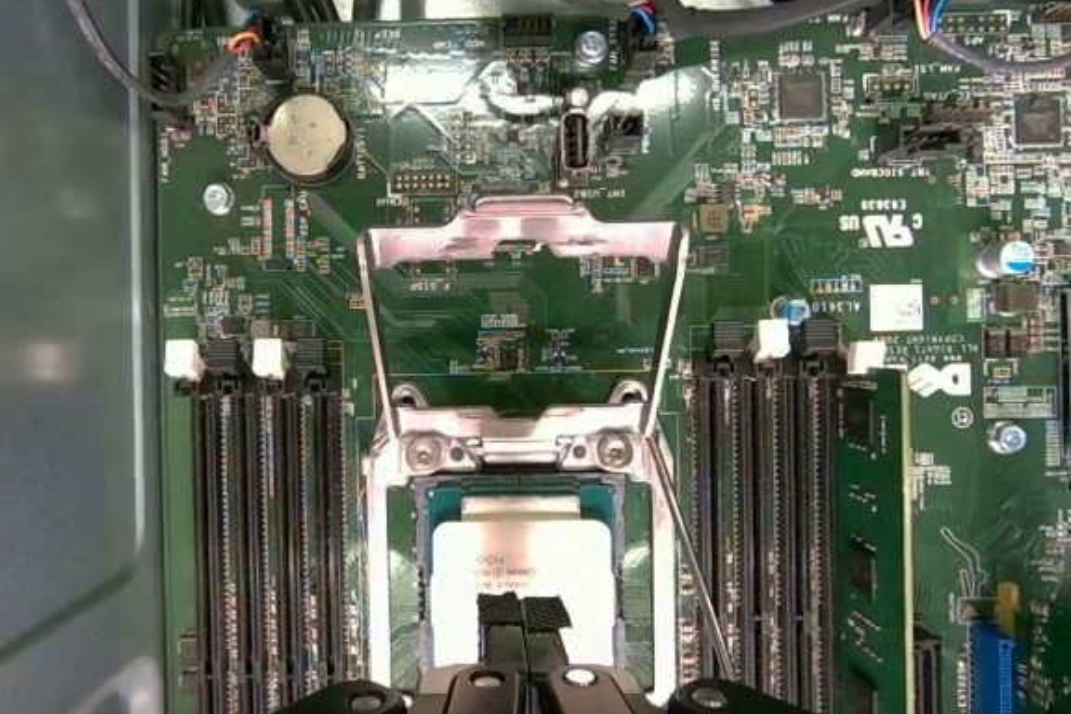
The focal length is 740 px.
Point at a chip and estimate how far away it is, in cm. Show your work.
Location: (800, 88)
Edge pixels: (778, 96), (824, 96)
Span in pixels = 824 − 778 = 46 px
Real span ≈ 1.1 cm
Distance from the camera = focal length × real span / span in pixels = 740 × 1.1 / 46 = 17.7 cm
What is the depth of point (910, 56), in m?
0.181
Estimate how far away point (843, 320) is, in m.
0.182
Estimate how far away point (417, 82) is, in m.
0.184
